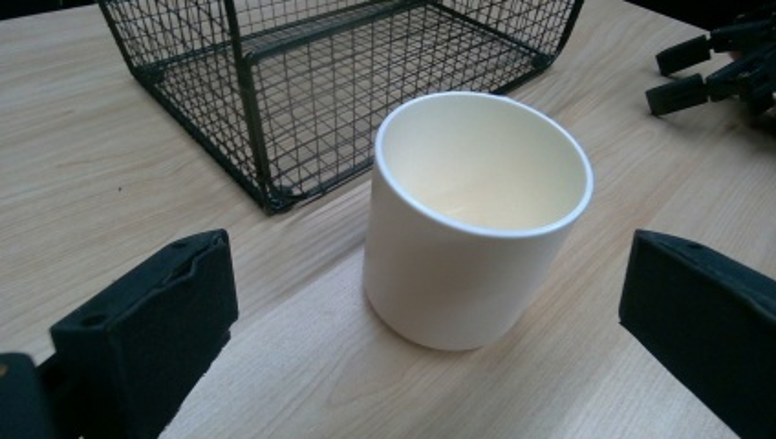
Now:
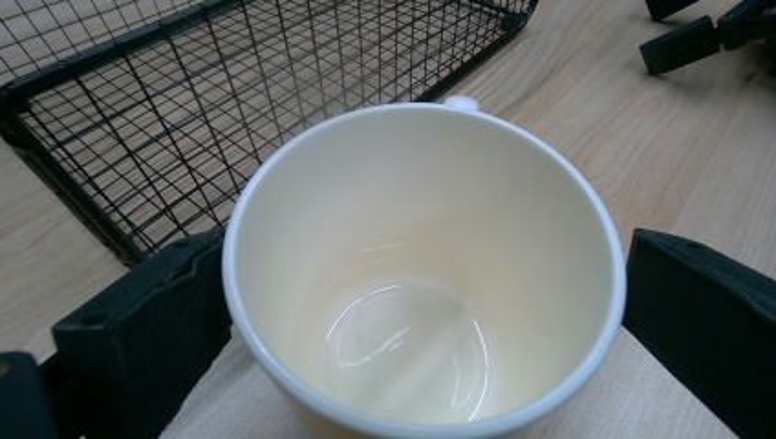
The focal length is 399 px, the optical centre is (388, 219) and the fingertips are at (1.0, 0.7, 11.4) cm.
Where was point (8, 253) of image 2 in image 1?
[156, 177]
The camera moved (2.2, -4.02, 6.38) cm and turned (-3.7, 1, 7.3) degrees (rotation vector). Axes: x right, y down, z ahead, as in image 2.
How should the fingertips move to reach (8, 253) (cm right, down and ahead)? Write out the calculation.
Match in image 1: (156, 177)
Lens distortion: small
Without the rotation = (156, 177) rotated by (3.7, -1, -7.3) degrees = (140, 181)
Disparity in x = 140 - 8 = 132 px
Pixels from centre = 140 - 388 = -248 px
Depth = (focal length * move right - pixels from centre * move ahead) / disparity = (399 * 2.2 - (-248) * 6.38) / 132 = (877.8 - (-1582.24)) / 132 = 2460.04 / 132 = 18.6 cm
Right of the camera ~ -17.9 cm
Down from the camera ~ 1.6 cm
Offset = (right, down, depth) - fingertips = (-17.9, 1.6, 18.6) - (1.0, 0.7, 11.4) = (-18.9, 0.9, 7.2) cm
Would closing now pinch that exact spot? no
